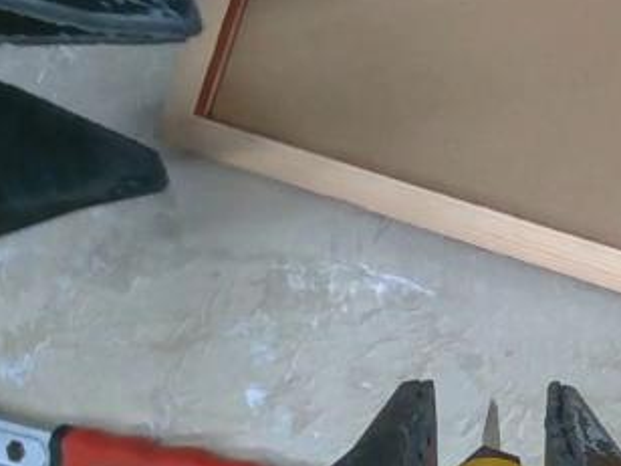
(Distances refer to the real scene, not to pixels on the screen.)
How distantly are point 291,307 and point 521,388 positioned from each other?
0.097 meters

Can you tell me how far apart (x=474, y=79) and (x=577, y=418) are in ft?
0.739

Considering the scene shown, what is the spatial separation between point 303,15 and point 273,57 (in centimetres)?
2.0

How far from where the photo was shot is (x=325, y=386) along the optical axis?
348mm

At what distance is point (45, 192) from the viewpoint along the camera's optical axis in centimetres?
29.8

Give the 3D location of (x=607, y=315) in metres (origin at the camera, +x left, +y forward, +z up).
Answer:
(-0.108, 0.305, -0.030)

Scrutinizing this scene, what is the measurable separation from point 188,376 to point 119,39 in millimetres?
170

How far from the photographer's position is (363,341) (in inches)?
13.50

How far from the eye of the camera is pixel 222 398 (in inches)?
14.38

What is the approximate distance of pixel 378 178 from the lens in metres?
0.337

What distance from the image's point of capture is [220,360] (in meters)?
0.367

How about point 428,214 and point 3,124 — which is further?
point 428,214

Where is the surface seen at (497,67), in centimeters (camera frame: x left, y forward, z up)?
(-6.9, 32.1, 6.2)

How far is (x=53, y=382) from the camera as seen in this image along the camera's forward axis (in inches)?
15.64

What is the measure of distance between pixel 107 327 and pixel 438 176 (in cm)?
15.6

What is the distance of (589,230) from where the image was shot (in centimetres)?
30.3

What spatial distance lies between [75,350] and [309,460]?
113mm

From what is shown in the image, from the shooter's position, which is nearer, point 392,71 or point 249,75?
point 392,71

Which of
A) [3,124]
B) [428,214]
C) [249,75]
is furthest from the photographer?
[249,75]

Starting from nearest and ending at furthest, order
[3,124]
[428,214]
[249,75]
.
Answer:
[3,124], [428,214], [249,75]

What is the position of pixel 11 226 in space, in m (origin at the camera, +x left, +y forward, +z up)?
(0.091, 0.301, 0.002)

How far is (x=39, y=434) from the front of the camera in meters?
0.385

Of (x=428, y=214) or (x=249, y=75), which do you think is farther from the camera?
(x=249, y=75)
